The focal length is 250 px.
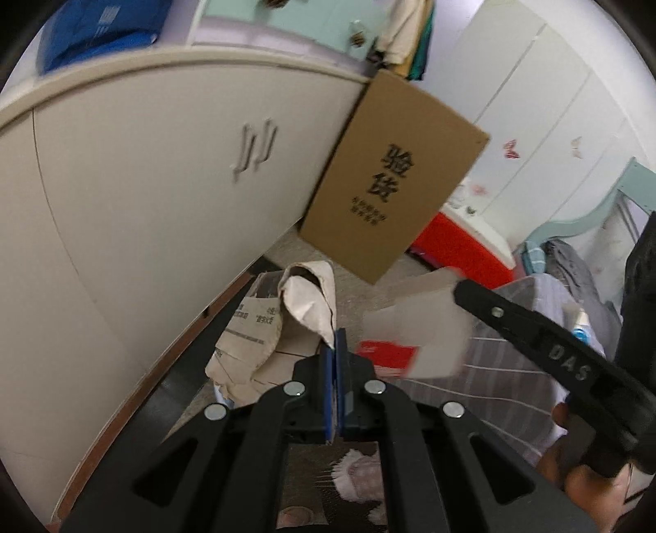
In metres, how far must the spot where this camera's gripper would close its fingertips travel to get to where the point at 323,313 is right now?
0.019

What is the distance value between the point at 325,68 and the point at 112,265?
57.9cm

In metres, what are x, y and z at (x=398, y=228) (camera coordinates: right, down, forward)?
(0.271, -0.181, 0.966)

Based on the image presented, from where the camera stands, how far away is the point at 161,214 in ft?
1.060

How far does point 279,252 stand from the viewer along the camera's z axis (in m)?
1.076

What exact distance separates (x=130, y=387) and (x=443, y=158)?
1.170 metres

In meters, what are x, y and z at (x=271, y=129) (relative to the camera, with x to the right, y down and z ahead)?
(-0.120, -0.295, 0.445)

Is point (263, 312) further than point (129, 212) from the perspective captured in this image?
No

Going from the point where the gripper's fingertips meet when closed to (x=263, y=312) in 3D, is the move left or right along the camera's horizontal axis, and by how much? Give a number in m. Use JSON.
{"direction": "left", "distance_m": 0.034}

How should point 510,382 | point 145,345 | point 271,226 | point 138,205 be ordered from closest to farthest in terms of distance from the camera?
point 510,382 → point 138,205 → point 145,345 → point 271,226

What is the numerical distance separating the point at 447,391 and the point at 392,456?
30.0cm

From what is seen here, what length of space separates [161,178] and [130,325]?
0.984 ft

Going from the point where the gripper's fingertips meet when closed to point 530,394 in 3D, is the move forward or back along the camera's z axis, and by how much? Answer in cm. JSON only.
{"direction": "forward", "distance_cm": 4.4}

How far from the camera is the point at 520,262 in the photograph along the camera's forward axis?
4.293ft

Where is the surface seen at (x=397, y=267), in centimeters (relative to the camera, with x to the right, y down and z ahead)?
(37.0, -3.7, 135.2)

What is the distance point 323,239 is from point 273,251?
0.235 meters

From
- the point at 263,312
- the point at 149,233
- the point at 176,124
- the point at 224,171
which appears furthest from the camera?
the point at 224,171

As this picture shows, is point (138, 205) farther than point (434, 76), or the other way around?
point (434, 76)

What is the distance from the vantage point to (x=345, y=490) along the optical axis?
301 millimetres

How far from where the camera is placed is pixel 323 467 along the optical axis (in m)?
0.617

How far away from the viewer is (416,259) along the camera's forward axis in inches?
58.05

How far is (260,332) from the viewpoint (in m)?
0.124

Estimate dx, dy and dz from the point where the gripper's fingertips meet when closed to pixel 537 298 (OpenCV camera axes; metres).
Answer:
(0.281, -0.002, 0.125)

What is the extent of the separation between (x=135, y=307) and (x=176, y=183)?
0.813ft

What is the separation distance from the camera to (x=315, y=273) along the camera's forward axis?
0.446ft

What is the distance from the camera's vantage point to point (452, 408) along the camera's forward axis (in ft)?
0.207
